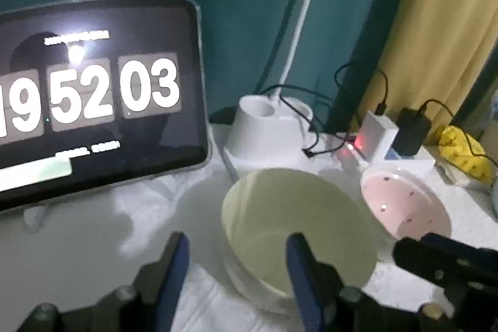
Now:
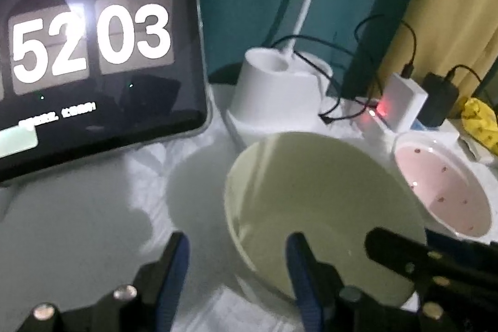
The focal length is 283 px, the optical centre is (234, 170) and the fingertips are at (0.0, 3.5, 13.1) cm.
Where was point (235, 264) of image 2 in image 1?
[232, 271]
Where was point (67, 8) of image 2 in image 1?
[95, 62]
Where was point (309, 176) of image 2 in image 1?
[288, 201]
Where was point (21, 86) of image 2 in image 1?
[59, 125]
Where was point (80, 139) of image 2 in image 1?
[106, 170]
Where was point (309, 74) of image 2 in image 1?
[292, 118]
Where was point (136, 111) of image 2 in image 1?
[150, 148]
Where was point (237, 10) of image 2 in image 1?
[233, 63]
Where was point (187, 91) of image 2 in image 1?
[191, 131]
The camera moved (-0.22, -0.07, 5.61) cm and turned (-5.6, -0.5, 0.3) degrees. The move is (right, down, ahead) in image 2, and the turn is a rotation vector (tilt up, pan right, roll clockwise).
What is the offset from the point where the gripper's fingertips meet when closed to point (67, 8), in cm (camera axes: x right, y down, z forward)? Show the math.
In image 1: (95, 62)
Lens distortion: too large to triangulate
Depth ≈ 15.3 cm
Right of the camera ≈ -12.1 cm
Down from the camera ≈ -11.7 cm
From the fingertips = (right, down, depth) - fingertips = (-12.1, -11.7, 15.3) - (0.0, 3.5, 13.1) = (-12.1, -15.2, 2.2) cm
Between the fingers? no
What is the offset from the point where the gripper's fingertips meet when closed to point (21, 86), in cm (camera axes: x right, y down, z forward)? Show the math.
In image 1: (59, 125)
Lens distortion: too large to triangulate
Depth ≈ 15.1 cm
Right of the camera ≈ -15.0 cm
Down from the camera ≈ -6.0 cm
From the fingertips = (right, down, depth) - fingertips = (-15.0, -6.0, 15.1) - (0.0, 3.5, 13.1) = (-15.0, -9.5, 2.0) cm
Between the fingers? no
